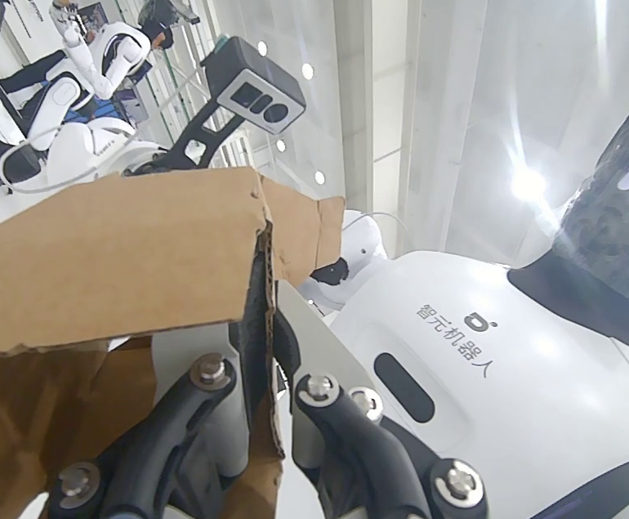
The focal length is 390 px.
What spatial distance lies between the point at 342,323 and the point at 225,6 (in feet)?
23.563

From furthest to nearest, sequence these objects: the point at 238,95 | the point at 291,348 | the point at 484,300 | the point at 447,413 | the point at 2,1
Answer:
the point at 2,1 → the point at 484,300 → the point at 447,413 → the point at 238,95 → the point at 291,348

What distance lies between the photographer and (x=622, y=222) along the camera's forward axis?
38.7 cm

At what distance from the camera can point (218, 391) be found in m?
0.087

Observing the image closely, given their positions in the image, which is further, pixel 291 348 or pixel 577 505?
pixel 577 505

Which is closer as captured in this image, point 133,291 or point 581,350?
point 133,291

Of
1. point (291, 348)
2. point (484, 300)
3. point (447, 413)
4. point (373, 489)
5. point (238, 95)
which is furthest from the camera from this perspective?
point (484, 300)

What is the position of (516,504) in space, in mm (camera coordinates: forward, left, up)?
(273, -142, -172)

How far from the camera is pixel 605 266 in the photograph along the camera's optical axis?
1.292ft

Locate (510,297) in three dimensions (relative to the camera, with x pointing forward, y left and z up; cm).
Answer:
(36.6, -17.3, -3.4)

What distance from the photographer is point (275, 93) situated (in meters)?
0.260

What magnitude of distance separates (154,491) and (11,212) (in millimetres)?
3384

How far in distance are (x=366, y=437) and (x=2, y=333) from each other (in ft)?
0.259

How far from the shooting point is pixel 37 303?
80 millimetres

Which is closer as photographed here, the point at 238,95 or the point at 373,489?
the point at 373,489

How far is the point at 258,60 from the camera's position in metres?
0.250

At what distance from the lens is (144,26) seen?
7.807 feet

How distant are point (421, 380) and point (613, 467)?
0.459 ft

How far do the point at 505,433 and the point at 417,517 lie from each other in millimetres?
261

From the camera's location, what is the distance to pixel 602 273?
0.396 m

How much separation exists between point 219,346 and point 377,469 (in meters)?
0.051

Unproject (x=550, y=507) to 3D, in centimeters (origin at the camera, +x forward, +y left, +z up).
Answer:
(27.2, -16.5, -17.3)

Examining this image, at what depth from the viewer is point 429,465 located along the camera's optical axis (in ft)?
0.253
